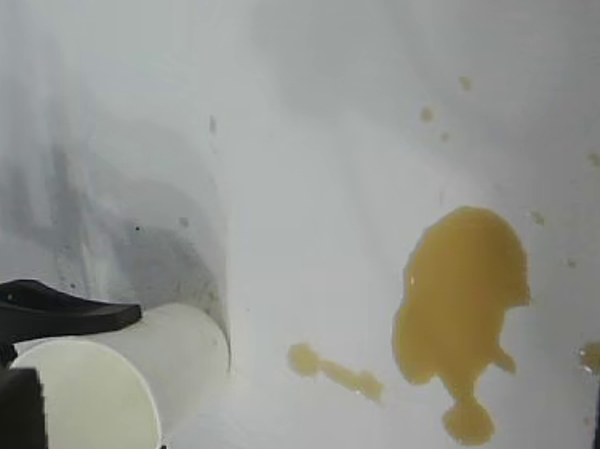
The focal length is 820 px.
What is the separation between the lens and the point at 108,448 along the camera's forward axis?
0.343m

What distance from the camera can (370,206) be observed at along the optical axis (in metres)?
0.317

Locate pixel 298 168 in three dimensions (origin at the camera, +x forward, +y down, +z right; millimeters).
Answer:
(340, -23, -1)

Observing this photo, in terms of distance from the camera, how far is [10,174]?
504mm

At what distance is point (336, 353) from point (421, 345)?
1.70 inches

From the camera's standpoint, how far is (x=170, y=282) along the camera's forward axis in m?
0.409

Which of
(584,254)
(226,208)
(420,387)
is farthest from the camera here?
(226,208)

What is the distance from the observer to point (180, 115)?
0.386 m

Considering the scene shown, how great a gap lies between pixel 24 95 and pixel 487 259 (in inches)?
12.19

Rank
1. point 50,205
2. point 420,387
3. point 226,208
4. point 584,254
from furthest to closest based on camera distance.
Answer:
1. point 50,205
2. point 226,208
3. point 420,387
4. point 584,254

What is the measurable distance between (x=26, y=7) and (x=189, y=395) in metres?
0.254

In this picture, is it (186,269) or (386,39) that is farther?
(186,269)

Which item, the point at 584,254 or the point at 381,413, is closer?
the point at 584,254

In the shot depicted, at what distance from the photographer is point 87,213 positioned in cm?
45.1

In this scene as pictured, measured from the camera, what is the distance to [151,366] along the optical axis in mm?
326

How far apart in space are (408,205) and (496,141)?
4.3 centimetres

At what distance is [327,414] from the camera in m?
0.347

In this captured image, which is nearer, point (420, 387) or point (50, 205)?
point (420, 387)

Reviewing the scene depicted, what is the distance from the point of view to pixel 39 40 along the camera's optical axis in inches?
18.13

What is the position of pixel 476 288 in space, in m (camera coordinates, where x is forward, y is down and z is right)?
(0.289, 0.023, 0.062)

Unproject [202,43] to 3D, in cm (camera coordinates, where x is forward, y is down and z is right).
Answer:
(37.0, -8.2, -4.4)

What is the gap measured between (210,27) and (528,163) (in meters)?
0.164

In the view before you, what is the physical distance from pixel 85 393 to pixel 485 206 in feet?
0.621
